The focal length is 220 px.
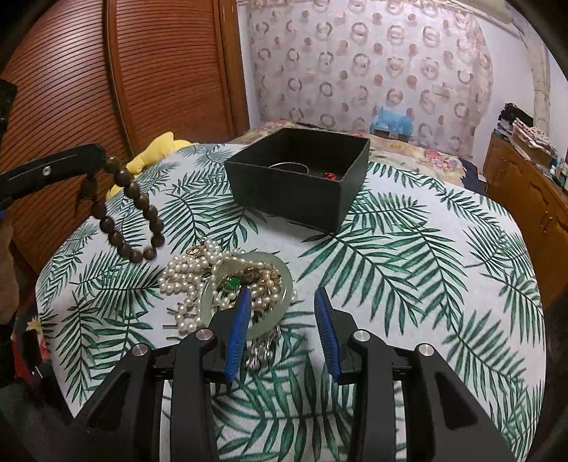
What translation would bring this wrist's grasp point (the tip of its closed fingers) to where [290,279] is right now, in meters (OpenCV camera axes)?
(0.004, -0.010, 0.015)

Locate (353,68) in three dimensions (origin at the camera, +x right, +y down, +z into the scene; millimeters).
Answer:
(620, -1506, 1416)

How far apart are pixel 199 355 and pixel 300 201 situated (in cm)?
16.1

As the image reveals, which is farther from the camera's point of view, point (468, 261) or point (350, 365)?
point (468, 261)

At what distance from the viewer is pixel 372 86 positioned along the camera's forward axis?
57.46 inches

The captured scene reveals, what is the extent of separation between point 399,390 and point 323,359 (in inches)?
2.25

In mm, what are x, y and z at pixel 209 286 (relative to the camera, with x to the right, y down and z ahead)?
(-56, 36, 157)

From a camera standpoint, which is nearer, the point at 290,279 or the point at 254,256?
the point at 290,279

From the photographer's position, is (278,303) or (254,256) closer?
(278,303)

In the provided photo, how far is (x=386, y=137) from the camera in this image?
1.53m

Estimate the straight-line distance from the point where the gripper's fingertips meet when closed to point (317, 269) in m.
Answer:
0.06

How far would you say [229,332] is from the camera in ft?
0.27

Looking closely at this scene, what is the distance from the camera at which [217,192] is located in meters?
0.28

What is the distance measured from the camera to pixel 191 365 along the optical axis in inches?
2.37

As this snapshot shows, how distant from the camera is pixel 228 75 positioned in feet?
3.51

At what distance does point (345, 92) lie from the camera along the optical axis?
1.61 metres

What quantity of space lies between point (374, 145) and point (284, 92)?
129.1 centimetres

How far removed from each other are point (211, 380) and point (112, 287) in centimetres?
19.5

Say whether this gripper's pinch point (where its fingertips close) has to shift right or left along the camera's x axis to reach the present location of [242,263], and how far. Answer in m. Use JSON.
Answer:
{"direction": "left", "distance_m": 0.032}

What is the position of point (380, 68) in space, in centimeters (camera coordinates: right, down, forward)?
(83.6, -147.5, 131.0)

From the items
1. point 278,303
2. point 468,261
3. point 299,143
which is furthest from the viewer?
point 299,143

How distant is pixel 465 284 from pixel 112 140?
1147 millimetres

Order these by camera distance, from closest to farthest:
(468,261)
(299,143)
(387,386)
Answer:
(387,386) < (468,261) < (299,143)

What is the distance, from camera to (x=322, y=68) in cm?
152.2

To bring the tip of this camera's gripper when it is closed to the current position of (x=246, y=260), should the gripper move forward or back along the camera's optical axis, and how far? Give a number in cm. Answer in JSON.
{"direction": "forward", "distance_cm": 3.6}

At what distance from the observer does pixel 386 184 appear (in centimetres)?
26.3

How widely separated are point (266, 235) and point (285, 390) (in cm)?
14.2
